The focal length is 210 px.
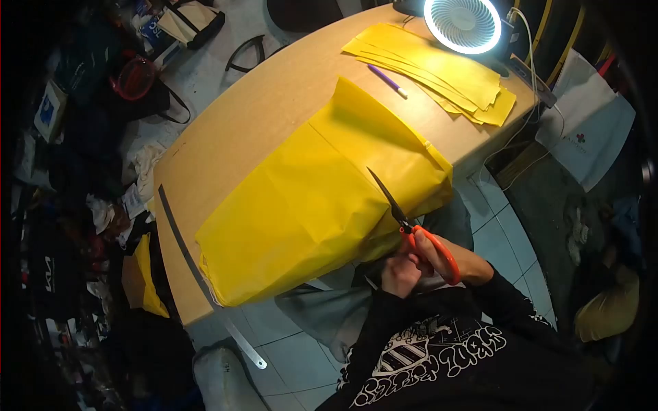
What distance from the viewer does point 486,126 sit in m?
0.300

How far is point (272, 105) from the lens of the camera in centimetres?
43.5

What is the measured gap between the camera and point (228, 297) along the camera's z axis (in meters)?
0.373

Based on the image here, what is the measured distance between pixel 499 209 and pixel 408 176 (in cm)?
99.8

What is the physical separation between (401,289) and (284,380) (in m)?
1.210

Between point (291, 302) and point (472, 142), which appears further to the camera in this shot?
point (291, 302)

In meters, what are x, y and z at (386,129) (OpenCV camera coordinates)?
(0.089, -0.137, 0.326)

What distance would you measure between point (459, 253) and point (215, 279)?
1.506 ft

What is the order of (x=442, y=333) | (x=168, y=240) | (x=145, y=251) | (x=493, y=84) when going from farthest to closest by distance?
1. (x=145, y=251)
2. (x=168, y=240)
3. (x=493, y=84)
4. (x=442, y=333)

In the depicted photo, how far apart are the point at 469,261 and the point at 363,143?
9.83 inches

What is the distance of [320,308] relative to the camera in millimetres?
552

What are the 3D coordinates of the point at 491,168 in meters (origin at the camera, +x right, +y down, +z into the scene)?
(0.941, -0.252, 0.975)

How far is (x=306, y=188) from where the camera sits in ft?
1.150

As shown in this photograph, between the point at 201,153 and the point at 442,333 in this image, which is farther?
the point at 201,153

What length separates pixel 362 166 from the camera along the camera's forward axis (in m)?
0.334

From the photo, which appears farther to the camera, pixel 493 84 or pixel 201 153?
pixel 201 153

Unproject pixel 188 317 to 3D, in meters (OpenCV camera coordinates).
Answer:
(-0.377, 0.276, 0.399)

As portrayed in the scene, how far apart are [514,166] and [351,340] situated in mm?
1017

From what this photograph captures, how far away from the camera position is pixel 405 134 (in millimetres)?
320

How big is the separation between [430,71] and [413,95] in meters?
0.087

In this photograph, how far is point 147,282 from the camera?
85.9cm

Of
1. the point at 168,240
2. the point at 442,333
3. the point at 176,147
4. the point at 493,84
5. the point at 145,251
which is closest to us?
the point at 442,333

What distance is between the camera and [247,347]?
0.343 meters
